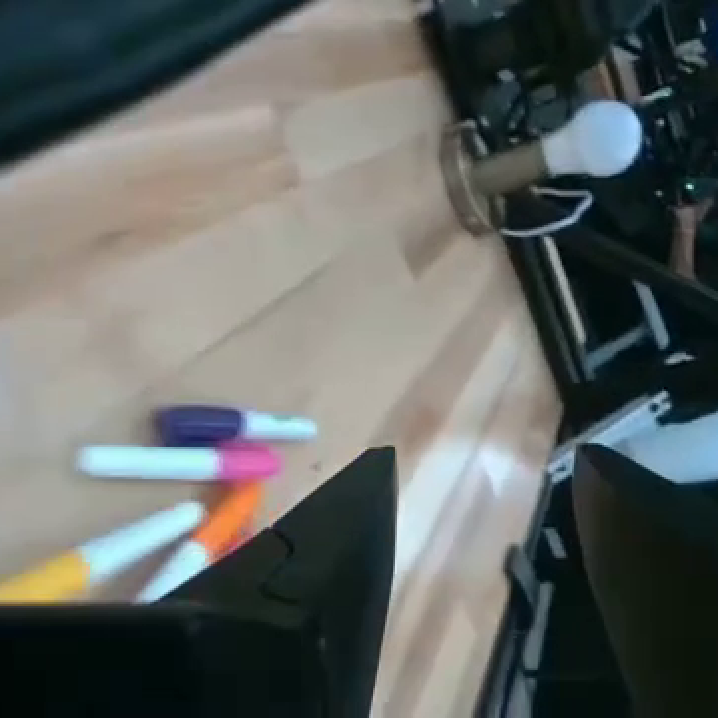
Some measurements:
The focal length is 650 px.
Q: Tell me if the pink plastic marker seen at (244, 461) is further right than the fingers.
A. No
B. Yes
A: A
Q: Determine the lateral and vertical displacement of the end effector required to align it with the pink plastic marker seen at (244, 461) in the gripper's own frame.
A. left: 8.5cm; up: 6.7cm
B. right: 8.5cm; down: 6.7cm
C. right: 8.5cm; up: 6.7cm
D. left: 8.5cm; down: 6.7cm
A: D
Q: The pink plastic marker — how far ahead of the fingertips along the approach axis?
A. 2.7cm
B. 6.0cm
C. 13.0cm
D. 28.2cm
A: C
